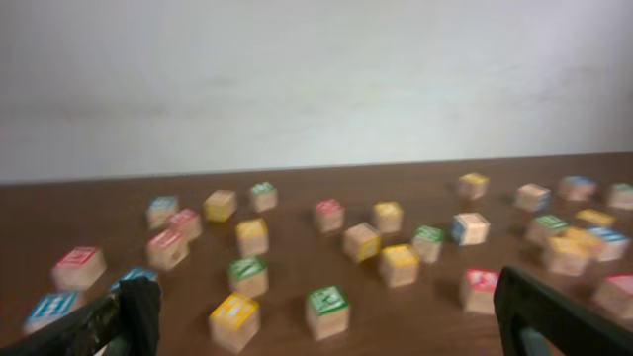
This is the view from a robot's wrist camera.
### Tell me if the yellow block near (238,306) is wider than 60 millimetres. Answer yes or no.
No

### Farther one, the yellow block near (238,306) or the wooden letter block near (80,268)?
wooden letter block

